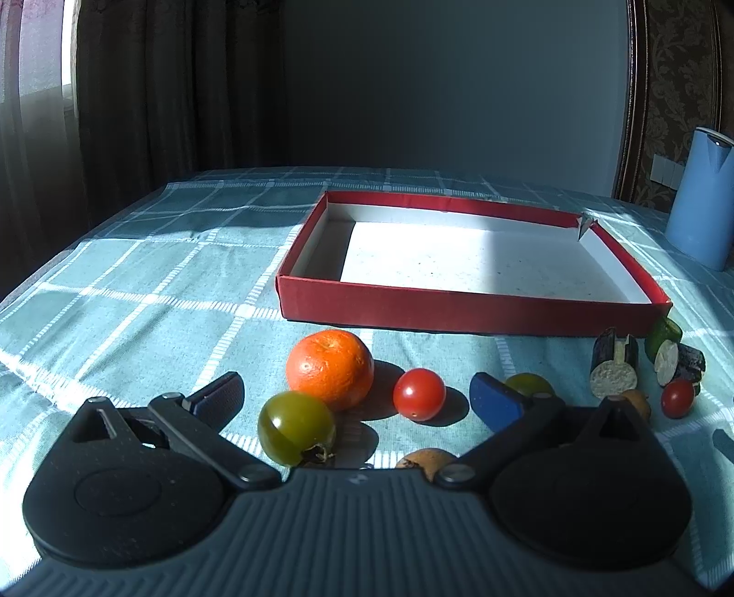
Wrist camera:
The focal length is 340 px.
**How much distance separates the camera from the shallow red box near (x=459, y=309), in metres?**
0.208

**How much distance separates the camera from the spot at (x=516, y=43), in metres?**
0.807

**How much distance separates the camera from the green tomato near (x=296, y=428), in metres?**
0.128

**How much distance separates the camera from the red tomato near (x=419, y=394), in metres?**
0.157

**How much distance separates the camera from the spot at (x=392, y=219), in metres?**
0.366

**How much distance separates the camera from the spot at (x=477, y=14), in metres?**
0.796

